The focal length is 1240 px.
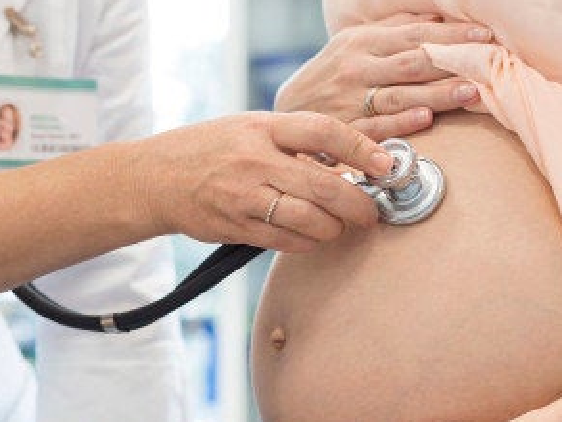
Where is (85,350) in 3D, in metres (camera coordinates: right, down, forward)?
(-0.25, 0.18, 1.59)

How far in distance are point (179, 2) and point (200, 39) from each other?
0.45 feet

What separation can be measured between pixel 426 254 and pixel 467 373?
108 mm

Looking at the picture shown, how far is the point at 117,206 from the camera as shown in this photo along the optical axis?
1.09m

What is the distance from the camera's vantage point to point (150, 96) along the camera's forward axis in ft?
5.65

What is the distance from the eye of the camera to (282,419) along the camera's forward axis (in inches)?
44.5

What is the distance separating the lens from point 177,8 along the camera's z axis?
3.96 m

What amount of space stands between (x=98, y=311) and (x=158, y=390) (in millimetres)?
127

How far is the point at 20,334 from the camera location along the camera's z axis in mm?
3450

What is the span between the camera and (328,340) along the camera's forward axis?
108 cm

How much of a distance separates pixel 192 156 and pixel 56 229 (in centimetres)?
15

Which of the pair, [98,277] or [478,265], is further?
[98,277]

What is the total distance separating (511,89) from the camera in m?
1.08

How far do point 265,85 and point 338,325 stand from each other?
2477 mm

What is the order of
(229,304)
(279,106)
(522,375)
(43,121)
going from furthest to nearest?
(229,304) > (43,121) > (279,106) > (522,375)

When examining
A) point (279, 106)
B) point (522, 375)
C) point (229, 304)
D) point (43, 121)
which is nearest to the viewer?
point (522, 375)

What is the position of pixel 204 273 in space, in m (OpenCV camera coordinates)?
(-0.07, 0.06, 1.12)

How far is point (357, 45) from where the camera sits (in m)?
1.20

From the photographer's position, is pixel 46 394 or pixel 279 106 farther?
pixel 46 394

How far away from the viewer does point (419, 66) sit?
3.76ft

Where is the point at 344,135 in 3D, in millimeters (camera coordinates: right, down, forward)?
(52, -62, 1021)

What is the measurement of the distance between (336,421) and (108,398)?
571 millimetres

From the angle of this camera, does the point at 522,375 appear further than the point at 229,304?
No
